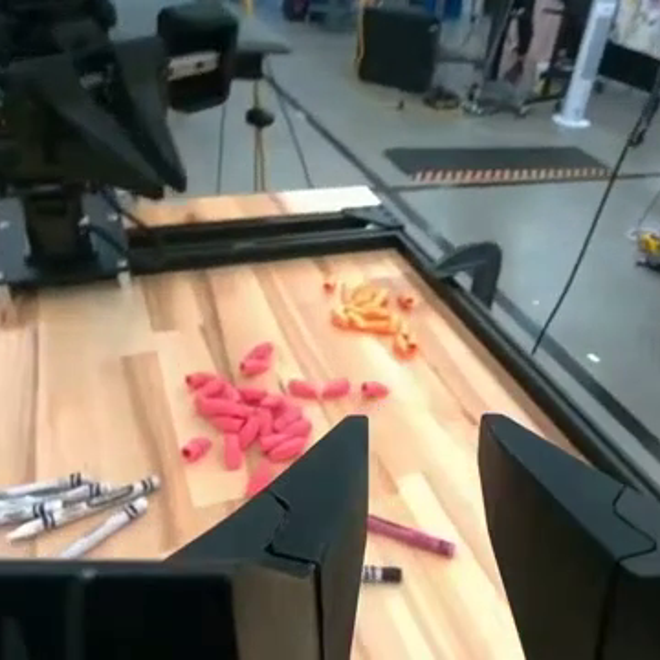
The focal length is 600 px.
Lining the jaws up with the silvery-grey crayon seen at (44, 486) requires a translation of 22.6 cm left and 17.4 cm down.
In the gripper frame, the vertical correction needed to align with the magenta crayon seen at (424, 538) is 20.5 cm down.
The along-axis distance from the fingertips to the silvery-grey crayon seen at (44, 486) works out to 23.0 cm.
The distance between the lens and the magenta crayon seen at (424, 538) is 38.6 cm.
